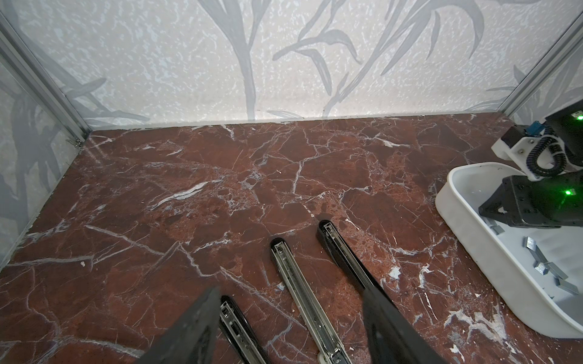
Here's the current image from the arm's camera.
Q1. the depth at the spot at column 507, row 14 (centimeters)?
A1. 47.2 centimeters.

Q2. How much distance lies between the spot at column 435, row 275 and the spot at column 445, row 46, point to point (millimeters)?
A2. 509 millimeters.

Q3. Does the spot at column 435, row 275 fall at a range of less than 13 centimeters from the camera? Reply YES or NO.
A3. NO.

